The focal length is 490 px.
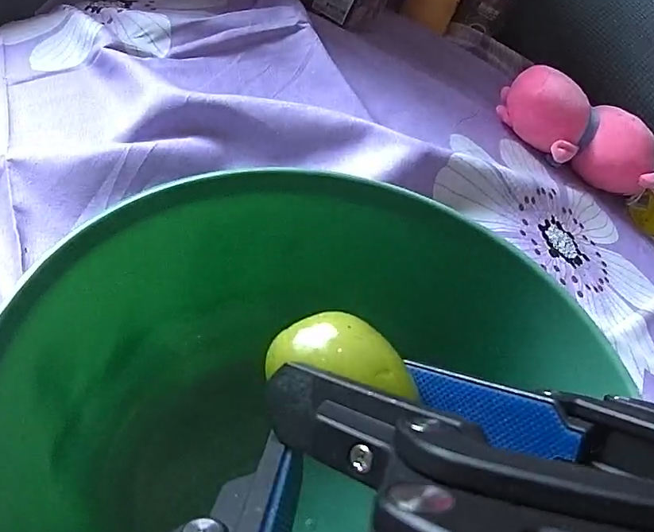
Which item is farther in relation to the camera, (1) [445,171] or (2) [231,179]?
(1) [445,171]

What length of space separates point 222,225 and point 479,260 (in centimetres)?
9.4

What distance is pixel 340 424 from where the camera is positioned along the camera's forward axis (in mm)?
84

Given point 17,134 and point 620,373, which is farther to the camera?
point 17,134

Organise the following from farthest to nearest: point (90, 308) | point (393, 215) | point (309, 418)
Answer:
1. point (393, 215)
2. point (90, 308)
3. point (309, 418)

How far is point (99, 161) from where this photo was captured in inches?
9.12

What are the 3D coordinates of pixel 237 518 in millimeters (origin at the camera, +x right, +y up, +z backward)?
(-17, -45, -79)

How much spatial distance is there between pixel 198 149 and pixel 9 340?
0.18 meters

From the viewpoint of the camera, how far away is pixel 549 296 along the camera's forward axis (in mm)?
164

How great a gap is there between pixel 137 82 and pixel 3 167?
0.333 ft

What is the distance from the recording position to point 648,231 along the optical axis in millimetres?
442

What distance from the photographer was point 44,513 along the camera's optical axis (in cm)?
10.8

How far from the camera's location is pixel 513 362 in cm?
17.7

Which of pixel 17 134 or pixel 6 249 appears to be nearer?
pixel 6 249

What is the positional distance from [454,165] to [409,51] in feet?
0.76

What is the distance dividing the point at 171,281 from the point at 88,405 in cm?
5.2

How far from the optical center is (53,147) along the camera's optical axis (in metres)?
0.23

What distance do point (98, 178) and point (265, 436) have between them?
15.5cm

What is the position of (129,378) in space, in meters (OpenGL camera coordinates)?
(-0.071, -0.039, -0.162)

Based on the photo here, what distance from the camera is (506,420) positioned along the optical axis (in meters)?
0.11

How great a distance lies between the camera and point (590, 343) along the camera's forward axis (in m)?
0.15

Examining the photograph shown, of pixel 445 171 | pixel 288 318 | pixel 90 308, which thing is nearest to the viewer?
pixel 90 308

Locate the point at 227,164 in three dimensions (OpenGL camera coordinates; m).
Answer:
(-0.056, 0.058, -0.267)
